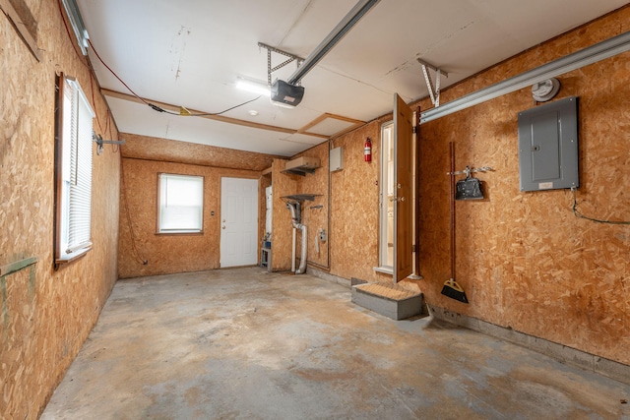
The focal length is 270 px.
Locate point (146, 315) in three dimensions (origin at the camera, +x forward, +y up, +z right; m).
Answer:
(3.17, -1.22, -1.96)

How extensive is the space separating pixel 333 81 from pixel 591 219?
8.29ft

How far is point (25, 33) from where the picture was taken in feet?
4.07

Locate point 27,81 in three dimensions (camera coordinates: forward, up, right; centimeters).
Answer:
(131, 62, -138)

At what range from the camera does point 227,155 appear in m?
5.84

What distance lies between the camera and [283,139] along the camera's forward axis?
503 centimetres

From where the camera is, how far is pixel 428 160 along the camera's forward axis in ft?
10.6

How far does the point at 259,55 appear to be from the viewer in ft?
8.10

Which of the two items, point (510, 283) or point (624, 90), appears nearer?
point (624, 90)

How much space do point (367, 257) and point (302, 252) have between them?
1.81 m

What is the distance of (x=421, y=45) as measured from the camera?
2334 mm

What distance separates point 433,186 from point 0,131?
337 cm

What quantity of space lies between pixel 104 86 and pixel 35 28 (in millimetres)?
1908

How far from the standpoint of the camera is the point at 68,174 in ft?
6.26

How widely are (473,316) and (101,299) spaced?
419 cm

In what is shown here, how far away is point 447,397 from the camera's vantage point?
1.73 metres

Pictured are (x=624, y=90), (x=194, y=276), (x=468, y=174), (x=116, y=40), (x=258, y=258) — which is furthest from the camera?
(x=258, y=258)

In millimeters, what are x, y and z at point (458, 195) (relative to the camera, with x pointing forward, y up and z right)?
(2904, 157, 1520)

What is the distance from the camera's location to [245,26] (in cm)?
208

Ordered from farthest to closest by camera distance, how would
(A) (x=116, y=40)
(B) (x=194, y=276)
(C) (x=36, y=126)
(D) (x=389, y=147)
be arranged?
(B) (x=194, y=276) → (D) (x=389, y=147) → (A) (x=116, y=40) → (C) (x=36, y=126)

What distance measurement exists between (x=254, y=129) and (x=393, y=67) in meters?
2.51
